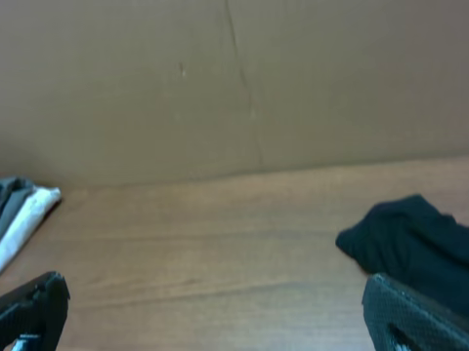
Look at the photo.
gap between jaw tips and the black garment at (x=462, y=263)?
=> approx 44.0 centimeters
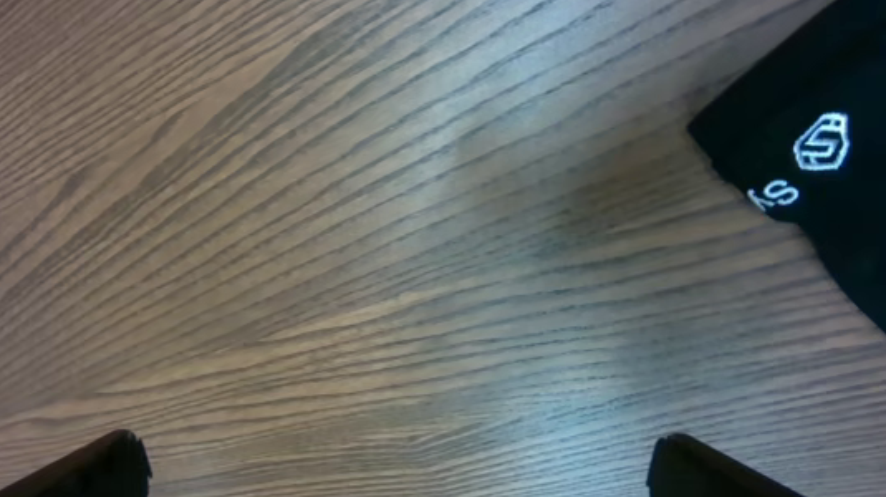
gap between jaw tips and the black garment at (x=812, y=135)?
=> approx 16.8 centimeters
